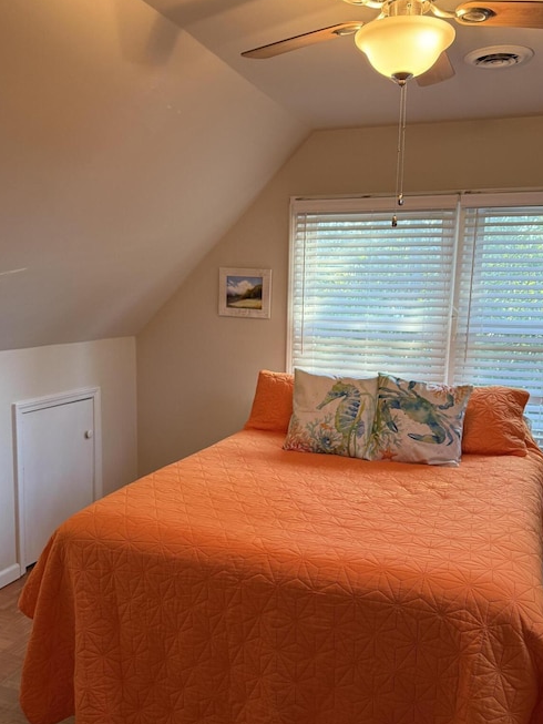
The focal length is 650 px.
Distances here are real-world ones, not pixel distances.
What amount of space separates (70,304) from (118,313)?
19.7 inches

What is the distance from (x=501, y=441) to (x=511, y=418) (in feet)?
0.44

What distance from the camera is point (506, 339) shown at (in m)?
3.35

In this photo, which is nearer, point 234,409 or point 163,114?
point 163,114

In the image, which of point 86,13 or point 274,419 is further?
point 274,419

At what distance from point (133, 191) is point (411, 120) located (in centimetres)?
148

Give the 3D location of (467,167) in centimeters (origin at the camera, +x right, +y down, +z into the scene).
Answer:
(99, -97, 337)

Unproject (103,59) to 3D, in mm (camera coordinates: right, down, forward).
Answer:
(-516, -925, 2073)

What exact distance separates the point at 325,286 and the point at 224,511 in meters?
1.90

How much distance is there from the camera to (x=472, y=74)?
2672 mm

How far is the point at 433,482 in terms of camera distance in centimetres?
248

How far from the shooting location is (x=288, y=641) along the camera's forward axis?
167cm

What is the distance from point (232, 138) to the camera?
120 inches

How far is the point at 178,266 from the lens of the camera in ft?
12.2

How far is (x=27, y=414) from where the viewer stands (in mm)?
3152

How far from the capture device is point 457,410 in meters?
2.88

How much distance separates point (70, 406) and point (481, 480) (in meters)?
2.13

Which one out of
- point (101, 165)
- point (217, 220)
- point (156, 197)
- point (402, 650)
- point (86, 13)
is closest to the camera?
point (402, 650)

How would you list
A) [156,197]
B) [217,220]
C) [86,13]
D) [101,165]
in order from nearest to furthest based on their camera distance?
[86,13] < [101,165] < [156,197] < [217,220]

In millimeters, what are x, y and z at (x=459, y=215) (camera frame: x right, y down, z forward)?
(956, -740, 3380)

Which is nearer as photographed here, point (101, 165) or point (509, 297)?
point (101, 165)

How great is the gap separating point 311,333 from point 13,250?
1.73m

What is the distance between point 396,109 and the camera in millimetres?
3157
